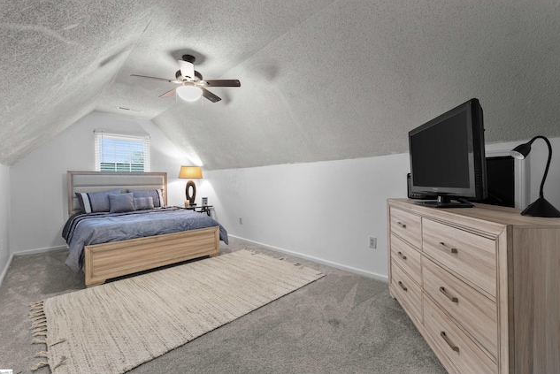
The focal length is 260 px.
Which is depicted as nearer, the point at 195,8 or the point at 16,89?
the point at 16,89

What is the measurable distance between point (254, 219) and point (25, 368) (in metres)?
3.19

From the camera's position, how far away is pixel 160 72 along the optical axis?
302 centimetres

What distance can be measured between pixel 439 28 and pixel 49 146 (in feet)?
17.6

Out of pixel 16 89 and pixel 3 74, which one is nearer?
pixel 3 74

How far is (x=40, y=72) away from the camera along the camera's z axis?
1338mm

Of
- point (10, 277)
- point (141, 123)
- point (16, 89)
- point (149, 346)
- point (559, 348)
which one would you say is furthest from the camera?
point (141, 123)

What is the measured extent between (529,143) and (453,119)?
1.21 feet

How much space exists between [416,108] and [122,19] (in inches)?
87.1

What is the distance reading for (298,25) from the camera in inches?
82.5

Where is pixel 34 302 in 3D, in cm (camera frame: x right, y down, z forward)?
(-216, 102, 228)

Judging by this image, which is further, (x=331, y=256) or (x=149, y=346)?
(x=331, y=256)

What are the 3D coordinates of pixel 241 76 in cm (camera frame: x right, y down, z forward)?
(-44, -127, 297)

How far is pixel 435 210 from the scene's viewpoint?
1465 millimetres

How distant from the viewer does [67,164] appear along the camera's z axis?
4308mm

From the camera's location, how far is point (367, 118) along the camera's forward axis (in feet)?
8.33

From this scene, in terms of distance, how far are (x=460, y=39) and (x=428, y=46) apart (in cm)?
18

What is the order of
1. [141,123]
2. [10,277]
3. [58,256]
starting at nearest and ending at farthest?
[10,277], [58,256], [141,123]

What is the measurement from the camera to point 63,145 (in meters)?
4.27

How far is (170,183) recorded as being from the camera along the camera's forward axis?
546cm

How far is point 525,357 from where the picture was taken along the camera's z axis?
953 millimetres

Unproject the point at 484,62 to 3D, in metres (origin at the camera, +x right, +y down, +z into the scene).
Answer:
(1.33, -0.81, 1.69)

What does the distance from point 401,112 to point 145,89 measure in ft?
10.8
